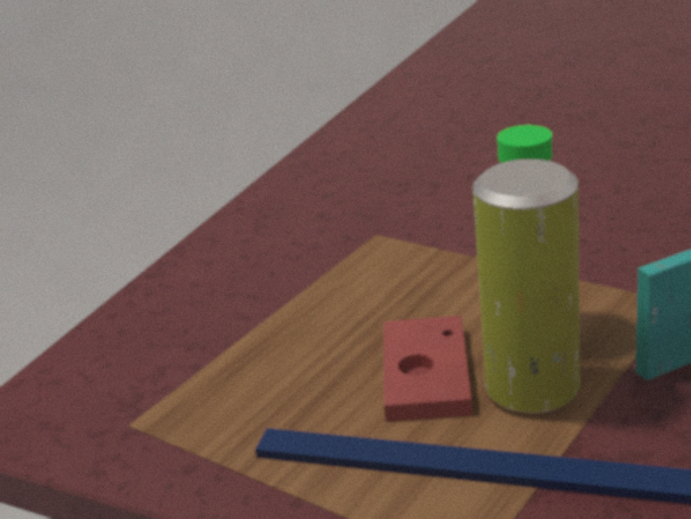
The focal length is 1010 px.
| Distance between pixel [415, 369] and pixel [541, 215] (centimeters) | 15.0 centimetres |
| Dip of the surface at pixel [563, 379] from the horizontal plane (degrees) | 90 deg |
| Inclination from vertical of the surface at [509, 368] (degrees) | 0 deg |
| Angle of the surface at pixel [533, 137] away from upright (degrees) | 89 deg |
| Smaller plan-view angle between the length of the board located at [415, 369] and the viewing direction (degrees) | 6 deg |
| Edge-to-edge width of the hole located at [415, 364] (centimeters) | 2.1 centimetres |
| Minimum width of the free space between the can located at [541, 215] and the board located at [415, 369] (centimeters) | 0.9 centimetres |
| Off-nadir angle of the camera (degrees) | 62 deg |
